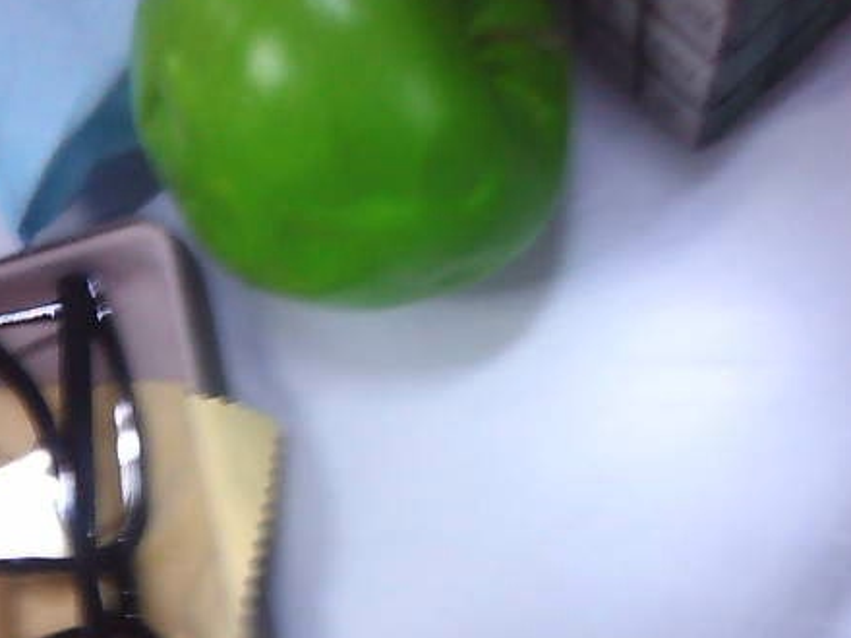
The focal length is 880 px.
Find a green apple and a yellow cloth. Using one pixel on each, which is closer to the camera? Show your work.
Green apple: pixel (358, 116), depth ≈ 13.0 cm
Yellow cloth: pixel (223, 536), depth ≈ 18.6 cm
Depths: 13.0 < 18.6
Closer: green apple
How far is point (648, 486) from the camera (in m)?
0.182
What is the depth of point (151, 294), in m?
0.199
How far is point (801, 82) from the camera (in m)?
0.188
